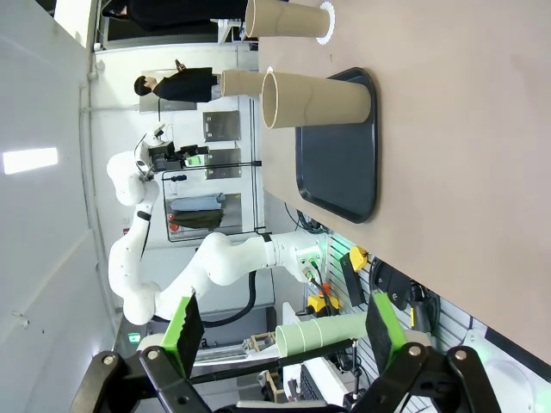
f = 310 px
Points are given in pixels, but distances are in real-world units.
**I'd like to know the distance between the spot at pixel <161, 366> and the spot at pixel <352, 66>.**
Roughly 53.2 centimeters.

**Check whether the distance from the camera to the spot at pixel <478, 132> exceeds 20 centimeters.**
Yep.

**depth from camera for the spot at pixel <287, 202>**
Roughly 90.2 centimeters.

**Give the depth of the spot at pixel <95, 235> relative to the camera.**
Roughly 400.8 centimeters.

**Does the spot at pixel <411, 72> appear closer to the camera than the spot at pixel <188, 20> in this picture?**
Yep.

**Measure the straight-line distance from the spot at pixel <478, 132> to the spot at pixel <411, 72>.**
Roughly 13.4 centimeters.

